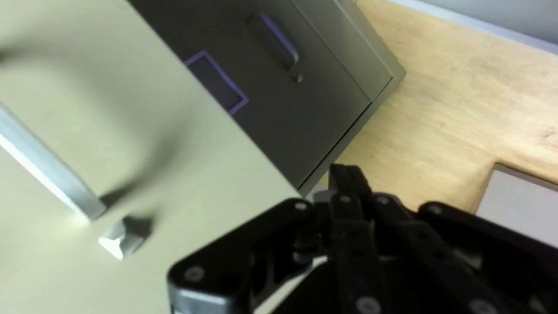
[INFO] closer one (the surface at (193,273), the surface at (499,231)): The surface at (193,273).
[INFO] line length the surface at (346,281) to the surface at (499,231): 2.6 inches.
[INFO] the surface at (294,273) z-depth: 4.7 inches.
[INFO] camera-to-surface at (346,281) distance: 3.0 inches.
[INFO] the surface at (243,274) depth value: 3.5 inches.
[INFO] measured depth of the surface at (398,291): 3.3 inches.
[INFO] the surface at (447,265) camera distance: 3.3 inches.
[INFO] point-to-point distance the surface at (447,265)–the surface at (398,291): 0.6 inches.
